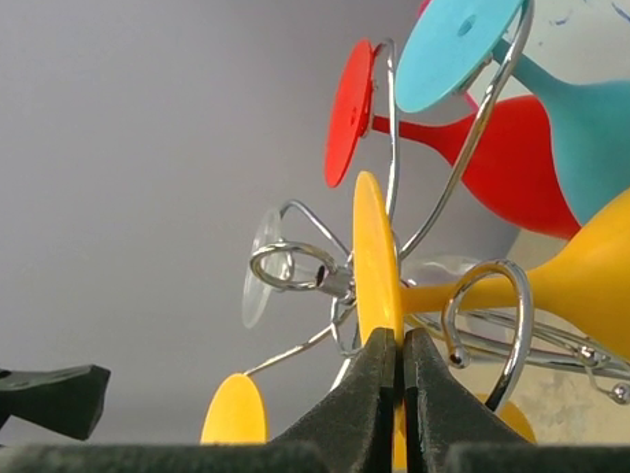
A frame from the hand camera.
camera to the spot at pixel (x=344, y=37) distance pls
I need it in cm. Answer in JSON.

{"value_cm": 65.1}

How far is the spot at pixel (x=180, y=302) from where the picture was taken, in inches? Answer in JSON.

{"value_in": 28.2}

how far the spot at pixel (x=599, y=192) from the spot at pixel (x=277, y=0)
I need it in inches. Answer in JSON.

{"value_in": 19.4}

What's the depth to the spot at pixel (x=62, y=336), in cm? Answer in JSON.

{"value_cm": 70.9}

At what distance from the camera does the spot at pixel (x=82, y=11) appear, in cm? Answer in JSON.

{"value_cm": 61.5}

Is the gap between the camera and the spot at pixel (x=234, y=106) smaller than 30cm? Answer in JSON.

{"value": false}

